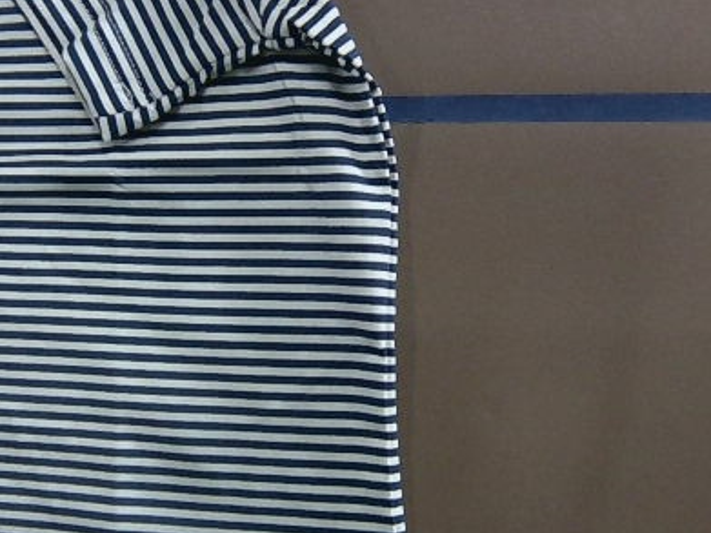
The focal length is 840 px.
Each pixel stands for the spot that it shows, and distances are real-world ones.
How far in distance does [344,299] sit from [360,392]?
0.035 metres

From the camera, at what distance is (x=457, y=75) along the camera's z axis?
0.313 m

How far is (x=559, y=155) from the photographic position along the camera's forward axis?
0.308 meters

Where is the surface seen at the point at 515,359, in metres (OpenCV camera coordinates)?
(0.059, 0.034, 0.308)

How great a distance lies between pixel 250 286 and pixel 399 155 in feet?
0.244

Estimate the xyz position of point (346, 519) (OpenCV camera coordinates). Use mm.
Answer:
(-3, 95, 311)

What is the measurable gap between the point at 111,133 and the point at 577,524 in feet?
0.738

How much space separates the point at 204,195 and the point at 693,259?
0.589 feet

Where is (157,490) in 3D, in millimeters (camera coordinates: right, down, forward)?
(-77, 86, 319)

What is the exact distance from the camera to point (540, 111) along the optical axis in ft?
1.014

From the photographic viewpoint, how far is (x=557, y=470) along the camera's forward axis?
0.999 feet

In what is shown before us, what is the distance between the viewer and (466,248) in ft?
1.022

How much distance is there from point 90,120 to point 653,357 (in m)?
0.228

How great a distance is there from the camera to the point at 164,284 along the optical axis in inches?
12.62

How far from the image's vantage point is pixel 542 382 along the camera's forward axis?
1.004ft

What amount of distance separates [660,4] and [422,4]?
0.275ft

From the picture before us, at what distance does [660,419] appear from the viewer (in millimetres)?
300

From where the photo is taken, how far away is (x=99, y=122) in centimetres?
31.6
